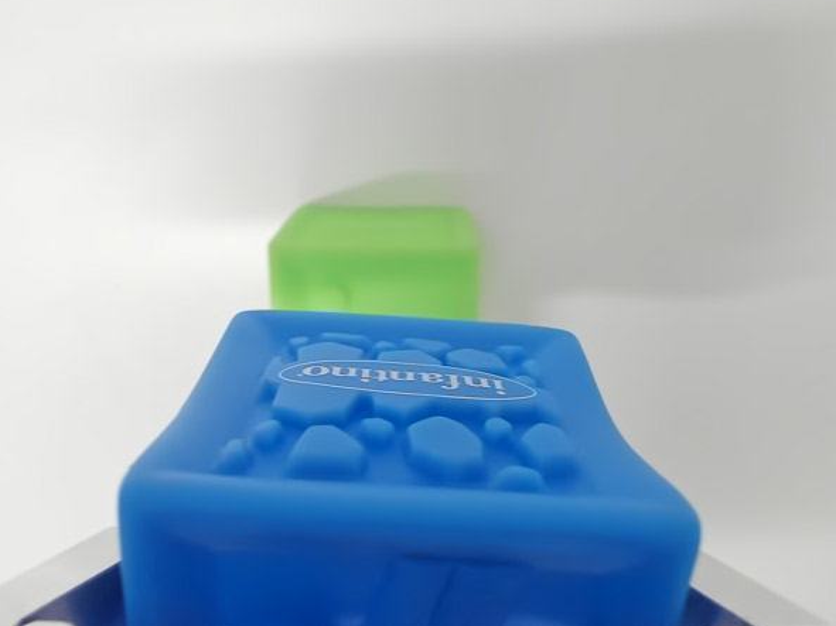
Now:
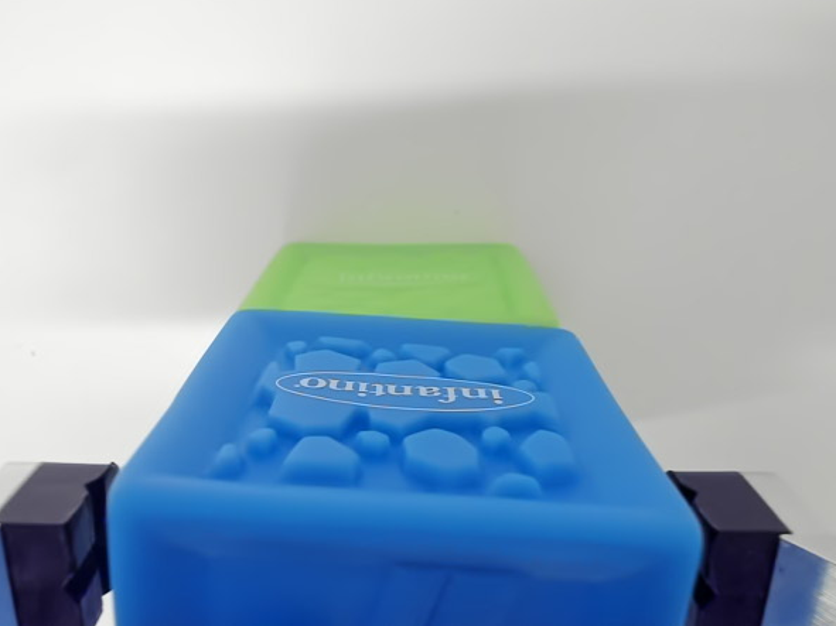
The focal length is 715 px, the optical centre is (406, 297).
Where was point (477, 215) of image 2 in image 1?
[439, 186]
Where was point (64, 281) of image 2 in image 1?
[142, 234]
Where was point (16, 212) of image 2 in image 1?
[109, 183]
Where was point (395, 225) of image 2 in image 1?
[380, 193]
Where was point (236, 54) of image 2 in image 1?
[268, 71]
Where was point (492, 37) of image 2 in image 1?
[448, 60]
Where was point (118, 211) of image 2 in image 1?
[182, 182]
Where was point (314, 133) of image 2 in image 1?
[323, 127]
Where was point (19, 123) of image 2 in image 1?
[114, 119]
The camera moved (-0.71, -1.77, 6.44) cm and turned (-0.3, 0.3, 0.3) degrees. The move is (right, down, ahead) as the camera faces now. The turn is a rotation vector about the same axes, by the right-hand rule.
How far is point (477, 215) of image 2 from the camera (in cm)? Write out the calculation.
In image 1: (439, 186)
Lens distortion: small
Corrected for the turn = (439, 186) rotated by (0.3, -0.3, -0.3) degrees = (435, 182)
Shift in x = 435 - 477 = -42 px
Pixels from centre = 435 - 406 = 29 px
Depth = (focal length * move right - pixels from centre * move ahead) / shift = (715 * (-0.71) - 29 * 6.44) / (-42) = (-507.65 - 186.76) / (-42) = -694.41 / (-42) = 16.5 cm
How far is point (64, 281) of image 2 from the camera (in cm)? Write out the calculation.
In image 1: (142, 234)
Lens distortion: small
Corrected for the turn = (142, 234) rotated by (0.3, -0.3, -0.3) degrees = (137, 231)
Shift in x = 137 - 64 = 73 px
Pixels from centre = 137 - 406 = -269 px
Depth = (focal length * move right - pixels from centre * move ahead) / shift = (715 * (-0.71) - (-269) * 6.44) / 73 = (-507.65 - (-1732.36)) / 73 = 1224.71 / 73 = 16.8 cm
